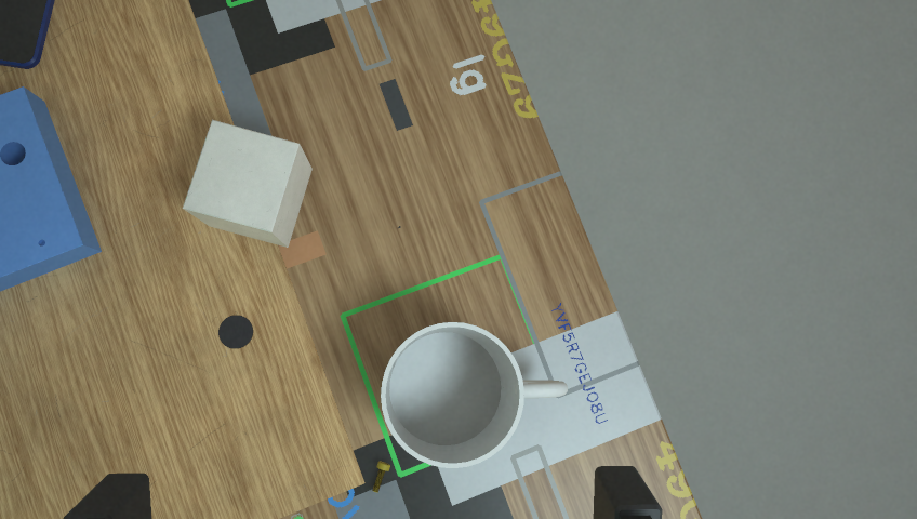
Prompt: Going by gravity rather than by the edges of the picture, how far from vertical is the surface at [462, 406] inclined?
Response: 90 degrees

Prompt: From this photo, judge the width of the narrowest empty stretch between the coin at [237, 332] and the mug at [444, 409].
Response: 4.2 inches

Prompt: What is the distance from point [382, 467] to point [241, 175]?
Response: 9.1 inches

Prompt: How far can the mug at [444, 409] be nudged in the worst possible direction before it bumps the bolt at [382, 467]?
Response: 0.9 inches

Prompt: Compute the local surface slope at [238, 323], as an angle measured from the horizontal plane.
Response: 0 degrees

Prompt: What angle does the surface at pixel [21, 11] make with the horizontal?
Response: 0 degrees

